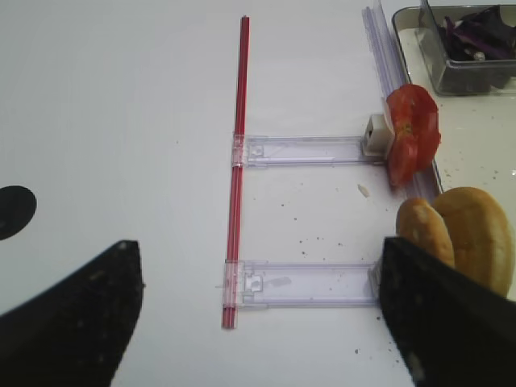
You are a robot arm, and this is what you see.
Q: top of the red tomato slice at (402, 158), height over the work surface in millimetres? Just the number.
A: 54
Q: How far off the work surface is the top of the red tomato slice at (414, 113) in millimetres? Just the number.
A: 67
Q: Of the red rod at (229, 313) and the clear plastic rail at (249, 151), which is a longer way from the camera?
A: clear plastic rail
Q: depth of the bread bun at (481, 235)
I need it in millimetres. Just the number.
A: 252
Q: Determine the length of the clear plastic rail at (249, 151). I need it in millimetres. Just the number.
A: 131
